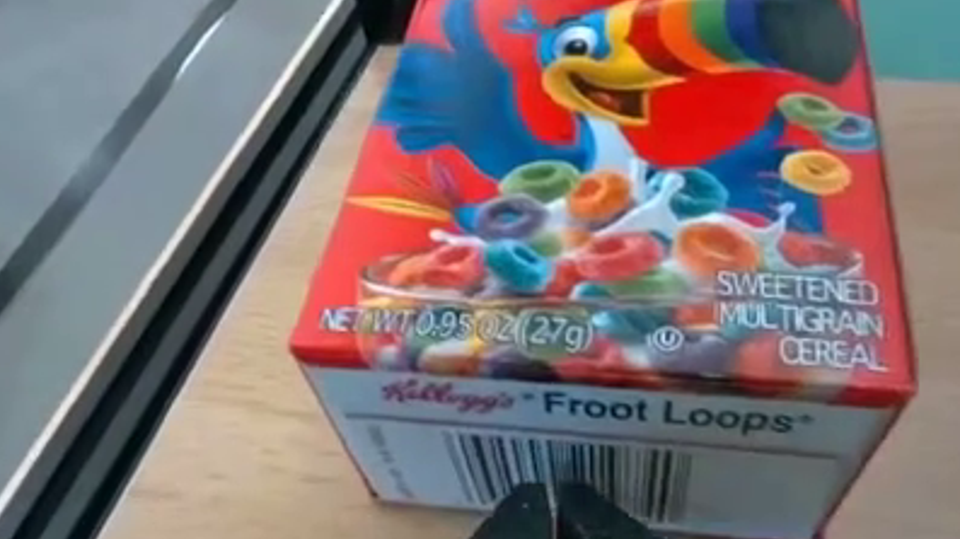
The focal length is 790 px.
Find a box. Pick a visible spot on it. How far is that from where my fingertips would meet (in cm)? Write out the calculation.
Where the fingertips would meet: pixel (553, 516), depth ≈ 11.0 cm
Box: pixel (605, 315), depth ≈ 9.6 cm
Forward = object depth - fingertip depth = 9.6 - 11.0 = -1.4 cm
Right of the fingertips ≈ 0.5 cm
Down from the fingertips ≈ -2.7 cm
Total distance = sqrt(forward^2 + right^2 + down^2) = sqrt((-1.4)^2 + 0.5^2 + (-2.7)^2) = 3.1 cm
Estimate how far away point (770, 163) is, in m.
0.106
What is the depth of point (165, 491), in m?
0.136
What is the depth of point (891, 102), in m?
0.168
